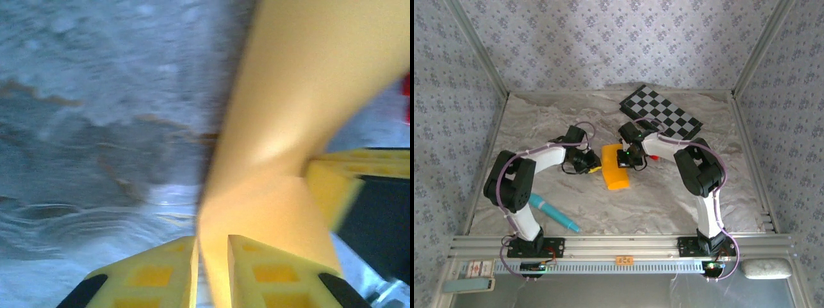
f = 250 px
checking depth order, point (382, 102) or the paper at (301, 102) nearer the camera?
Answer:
The paper at (301, 102)
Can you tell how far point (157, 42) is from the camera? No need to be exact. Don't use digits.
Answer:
Seventy-nine millimetres
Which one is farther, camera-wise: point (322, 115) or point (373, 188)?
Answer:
Point (322, 115)
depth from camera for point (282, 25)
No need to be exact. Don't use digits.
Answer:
One hundred one millimetres
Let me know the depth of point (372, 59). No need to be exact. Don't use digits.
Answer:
One hundred forty-eight millimetres
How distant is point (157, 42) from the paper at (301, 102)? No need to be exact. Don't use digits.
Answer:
Seventy-five millimetres
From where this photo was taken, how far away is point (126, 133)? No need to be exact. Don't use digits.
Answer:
Eighty-five millimetres
